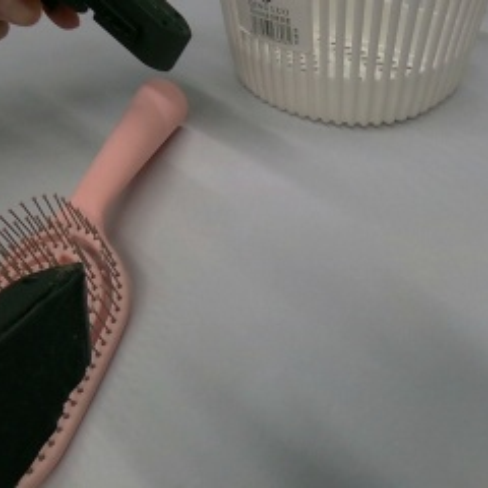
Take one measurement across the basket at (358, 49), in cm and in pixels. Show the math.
Real size ≈ 13.1 cm
Edge pixels: (234, 63), (466, 63)
Size in the image = 466 − 234 = 232 px
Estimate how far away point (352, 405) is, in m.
0.15
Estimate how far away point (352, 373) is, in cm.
16.1
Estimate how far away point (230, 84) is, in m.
0.29
